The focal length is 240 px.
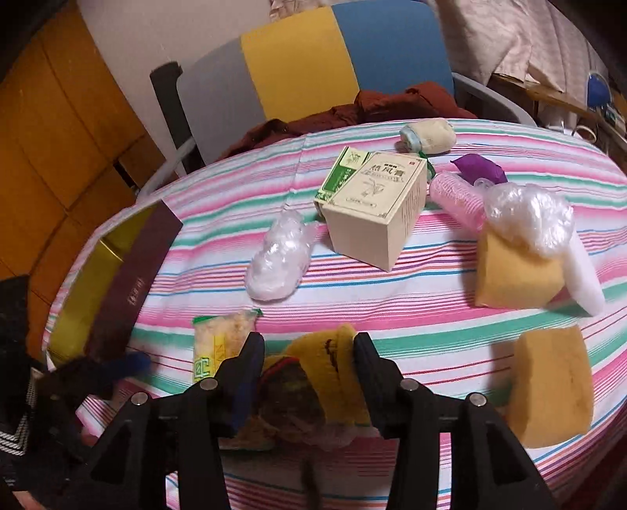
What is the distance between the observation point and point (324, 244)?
21.4 centimetres

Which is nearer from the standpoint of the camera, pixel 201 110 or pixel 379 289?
pixel 379 289

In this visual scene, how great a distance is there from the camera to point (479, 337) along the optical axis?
12.4cm

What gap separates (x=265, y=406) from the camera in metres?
0.107

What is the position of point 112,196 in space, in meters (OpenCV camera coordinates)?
(-1.028, -0.403, 0.906)

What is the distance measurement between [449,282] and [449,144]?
0.200 metres

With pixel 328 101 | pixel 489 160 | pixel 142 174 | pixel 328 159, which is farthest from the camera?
pixel 142 174

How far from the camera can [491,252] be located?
124mm

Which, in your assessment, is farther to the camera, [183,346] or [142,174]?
[142,174]

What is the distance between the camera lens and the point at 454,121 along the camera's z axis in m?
0.299

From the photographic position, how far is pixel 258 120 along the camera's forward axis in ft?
2.674

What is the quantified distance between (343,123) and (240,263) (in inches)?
23.06

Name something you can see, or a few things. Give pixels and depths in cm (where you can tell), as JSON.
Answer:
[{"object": "beige cloth roll", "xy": [428, 133], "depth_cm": 23.2}, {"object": "yellow rolled cloth", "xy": [328, 360]}, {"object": "striped tablecloth", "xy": [392, 298], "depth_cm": 16.2}, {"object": "small green box", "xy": [345, 172]}, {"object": "pink roll", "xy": [454, 196], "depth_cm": 16.8}, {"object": "chair", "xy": [298, 59]}]

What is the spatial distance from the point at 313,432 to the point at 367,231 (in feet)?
0.425

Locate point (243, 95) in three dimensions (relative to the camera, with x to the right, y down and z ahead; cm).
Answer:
(-25.5, -70.5, 74.3)

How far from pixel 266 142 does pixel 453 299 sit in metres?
0.634

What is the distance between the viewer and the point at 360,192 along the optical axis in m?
0.170

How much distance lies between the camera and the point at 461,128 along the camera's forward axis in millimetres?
280
